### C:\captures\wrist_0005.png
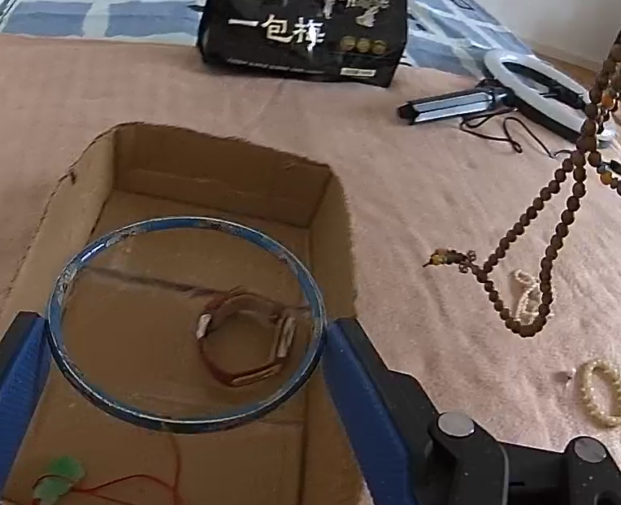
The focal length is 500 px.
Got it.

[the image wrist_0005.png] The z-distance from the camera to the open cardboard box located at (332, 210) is 13.4 inches.
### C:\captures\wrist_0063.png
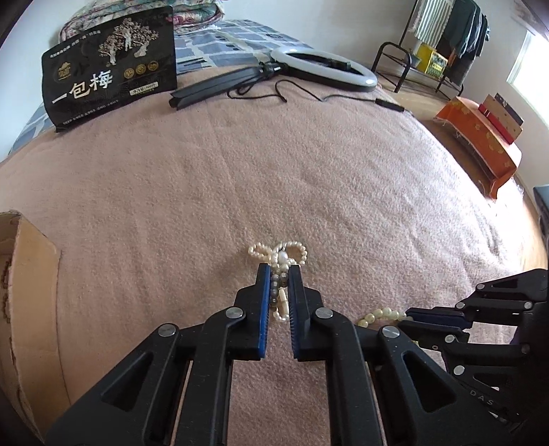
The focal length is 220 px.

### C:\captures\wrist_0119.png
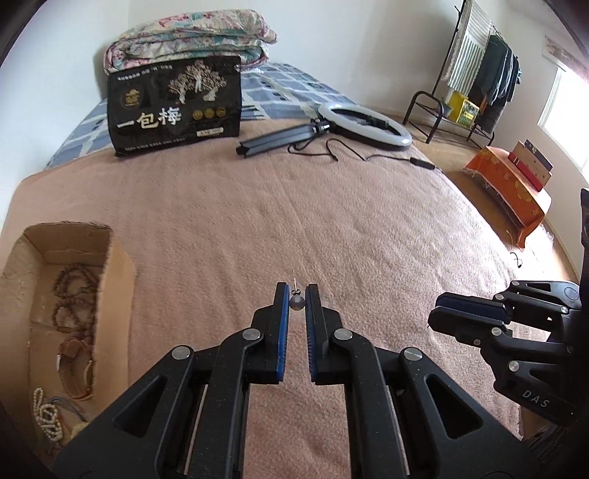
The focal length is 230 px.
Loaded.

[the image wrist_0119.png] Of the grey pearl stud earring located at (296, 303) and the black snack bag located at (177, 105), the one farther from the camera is the black snack bag.
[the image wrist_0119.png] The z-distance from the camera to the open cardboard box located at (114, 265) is 5.3 inches.
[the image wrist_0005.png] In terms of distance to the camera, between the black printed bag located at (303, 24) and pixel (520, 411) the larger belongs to the black printed bag located at (303, 24).
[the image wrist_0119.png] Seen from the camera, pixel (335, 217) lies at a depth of 11.1 inches.
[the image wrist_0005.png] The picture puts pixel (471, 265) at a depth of 16.2 inches.
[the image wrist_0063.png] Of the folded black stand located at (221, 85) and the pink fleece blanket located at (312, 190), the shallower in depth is the pink fleece blanket.
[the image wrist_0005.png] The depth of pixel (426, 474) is 3.0 inches.
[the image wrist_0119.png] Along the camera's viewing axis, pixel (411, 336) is 7.5 inches out.
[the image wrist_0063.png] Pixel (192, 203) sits 6.9 inches from the camera.
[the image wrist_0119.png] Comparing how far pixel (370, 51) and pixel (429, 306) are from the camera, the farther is pixel (370, 51).
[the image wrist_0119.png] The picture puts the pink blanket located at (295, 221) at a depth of 10.5 inches.
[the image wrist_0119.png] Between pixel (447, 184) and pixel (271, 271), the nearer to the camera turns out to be pixel (271, 271).
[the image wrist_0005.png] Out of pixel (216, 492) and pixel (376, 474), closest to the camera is pixel (376, 474).
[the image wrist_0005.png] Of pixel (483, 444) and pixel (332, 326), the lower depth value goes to pixel (483, 444).
